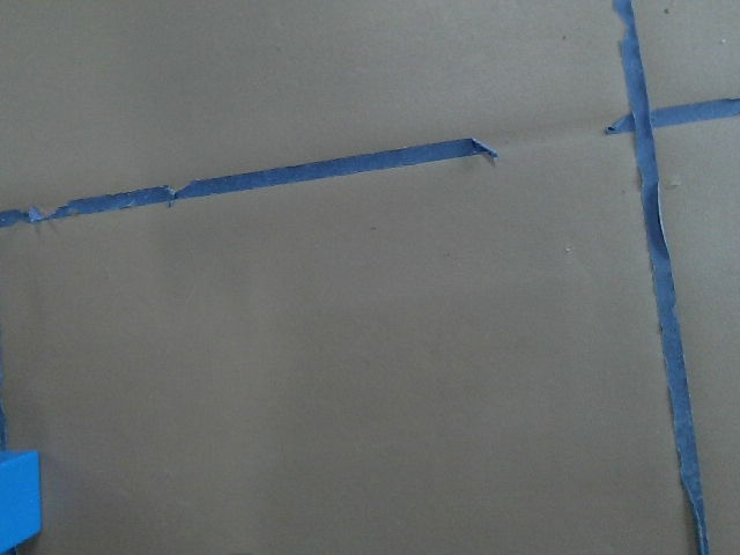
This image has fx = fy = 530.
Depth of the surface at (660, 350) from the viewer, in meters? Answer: 0.284 meters.
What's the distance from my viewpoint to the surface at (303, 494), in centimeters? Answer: 30.6 centimeters.
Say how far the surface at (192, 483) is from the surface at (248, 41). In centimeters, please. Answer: 26.5 centimeters.
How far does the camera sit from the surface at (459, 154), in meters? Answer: 0.301 meters.
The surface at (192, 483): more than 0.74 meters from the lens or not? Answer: No.
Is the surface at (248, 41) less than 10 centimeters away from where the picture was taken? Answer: No.
